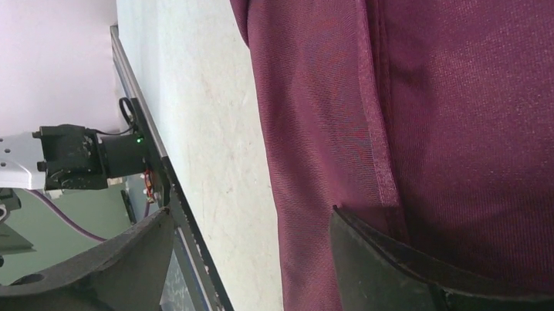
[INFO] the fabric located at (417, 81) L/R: right
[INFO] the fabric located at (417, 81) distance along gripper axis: 0.008 m
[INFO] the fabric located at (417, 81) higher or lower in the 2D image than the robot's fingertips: higher
